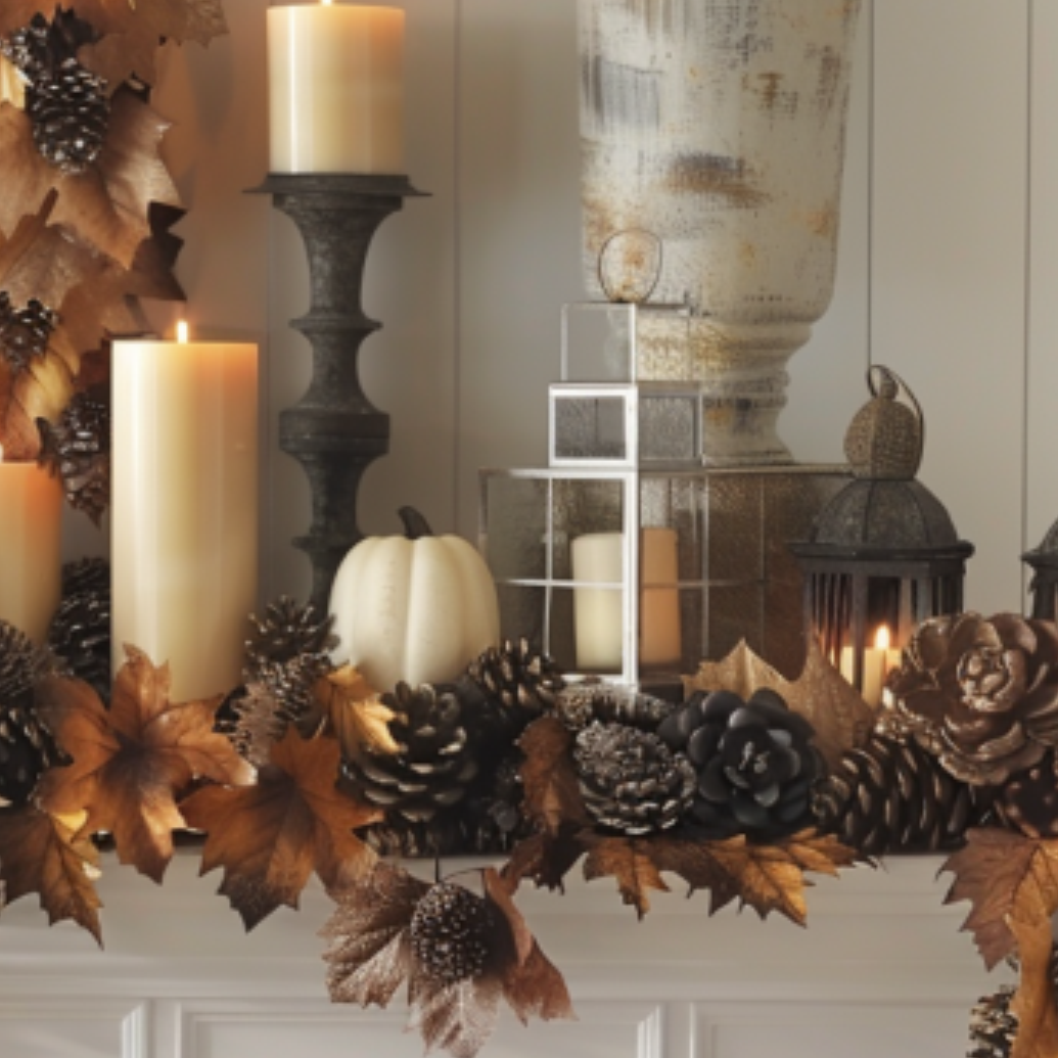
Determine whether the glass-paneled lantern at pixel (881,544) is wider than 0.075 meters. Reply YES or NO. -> YES
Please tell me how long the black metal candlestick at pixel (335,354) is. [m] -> 0.27
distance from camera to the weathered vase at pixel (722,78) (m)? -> 2.03
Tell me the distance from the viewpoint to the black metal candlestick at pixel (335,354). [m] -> 2.09
